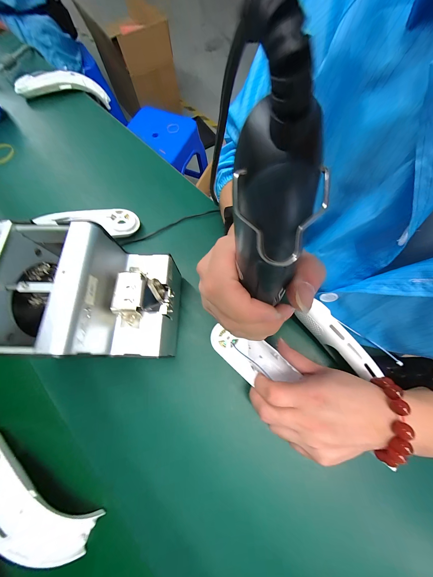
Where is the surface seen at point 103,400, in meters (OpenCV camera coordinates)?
(-0.159, 0.159, 0.283)

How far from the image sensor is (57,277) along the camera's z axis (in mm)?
175

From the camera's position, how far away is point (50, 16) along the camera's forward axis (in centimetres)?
83.5

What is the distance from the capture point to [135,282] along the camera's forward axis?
0.716 feet

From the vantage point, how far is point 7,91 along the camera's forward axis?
50.7 centimetres

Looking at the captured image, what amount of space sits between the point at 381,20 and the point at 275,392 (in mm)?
281

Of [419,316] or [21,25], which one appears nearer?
[419,316]

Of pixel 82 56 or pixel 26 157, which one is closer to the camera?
pixel 26 157

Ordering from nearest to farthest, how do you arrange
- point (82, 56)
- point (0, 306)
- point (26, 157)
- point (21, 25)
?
point (0, 306) < point (26, 157) < point (21, 25) < point (82, 56)

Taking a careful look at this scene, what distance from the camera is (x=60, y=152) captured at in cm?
45.0

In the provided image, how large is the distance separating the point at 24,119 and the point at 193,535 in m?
0.839

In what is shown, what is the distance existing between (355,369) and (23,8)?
162.8 centimetres

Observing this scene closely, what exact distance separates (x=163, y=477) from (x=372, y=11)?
1.549 ft

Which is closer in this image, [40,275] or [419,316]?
[419,316]

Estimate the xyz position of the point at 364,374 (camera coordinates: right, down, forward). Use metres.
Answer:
(0.174, 0.101, 0.235)

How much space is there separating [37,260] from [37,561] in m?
0.311

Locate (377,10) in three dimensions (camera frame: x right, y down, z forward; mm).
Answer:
(99, -171, 123)

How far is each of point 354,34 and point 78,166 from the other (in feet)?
1.811

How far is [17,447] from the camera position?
0.267 m

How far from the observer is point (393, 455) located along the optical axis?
18.6 cm

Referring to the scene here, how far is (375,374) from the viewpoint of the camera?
0.741 feet

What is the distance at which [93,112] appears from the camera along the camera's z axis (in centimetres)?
46.8

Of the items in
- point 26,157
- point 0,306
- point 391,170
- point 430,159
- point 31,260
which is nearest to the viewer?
point 430,159
